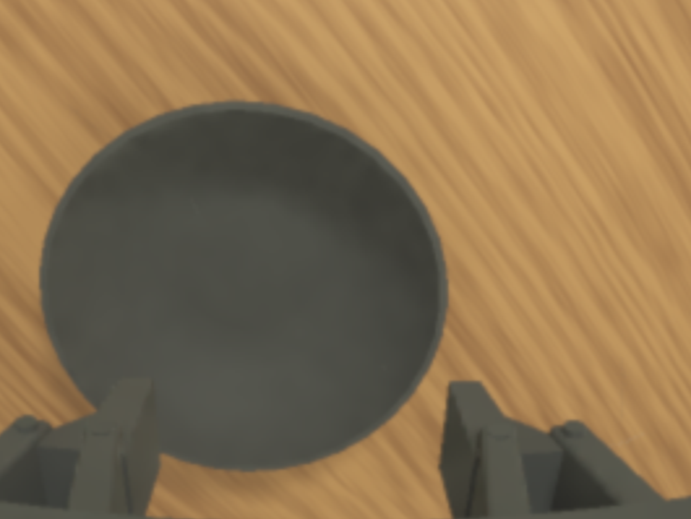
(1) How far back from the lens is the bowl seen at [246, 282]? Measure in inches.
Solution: 11.7 in or so.
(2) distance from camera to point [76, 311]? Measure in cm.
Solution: Around 27.2 cm.
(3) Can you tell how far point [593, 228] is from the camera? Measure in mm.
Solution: It's about 303 mm away.
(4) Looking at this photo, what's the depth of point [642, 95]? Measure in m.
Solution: It's 0.282 m away.
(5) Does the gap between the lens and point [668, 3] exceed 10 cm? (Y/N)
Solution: Y.
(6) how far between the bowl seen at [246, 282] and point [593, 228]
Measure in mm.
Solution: They're about 146 mm apart.
